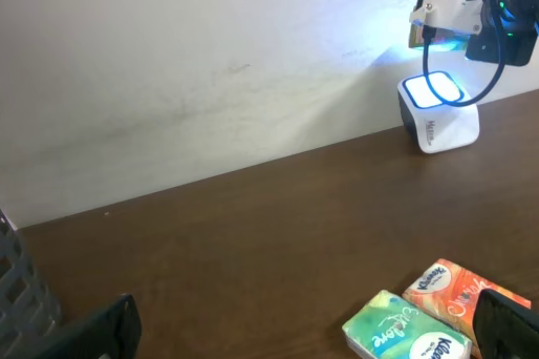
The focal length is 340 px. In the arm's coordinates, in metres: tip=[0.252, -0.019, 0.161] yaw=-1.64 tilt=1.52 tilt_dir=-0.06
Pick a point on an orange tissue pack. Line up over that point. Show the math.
Orange tissue pack: pixel (445, 292)
Where the gripper would land: below the picture
Offset right in the picture ≈ 0.075 m
Offset up in the picture ≈ 0.125 m
Picture right, in the arm's axes = (cos(yaw), sin(yaw)) = (cos(-1.64), sin(-1.64)) = (-0.069, -0.998)
Picture up, in the arm's axes = (-sin(yaw), cos(yaw)) = (0.998, -0.069)
Move = offset right × picture right + offset up × picture up = 0.075 × (-0.069, -0.998) + 0.125 × (0.998, -0.069) = (0.120, -0.083) m
New position = tip + move = (0.252, -0.019) + (0.120, -0.083) = (0.372, -0.102) m
Distance to move = √(0.120² + (-0.083)²) = 0.146 m
Lined up before moving (within 0.02 m)? 0.146 ≥ 0.02, so no
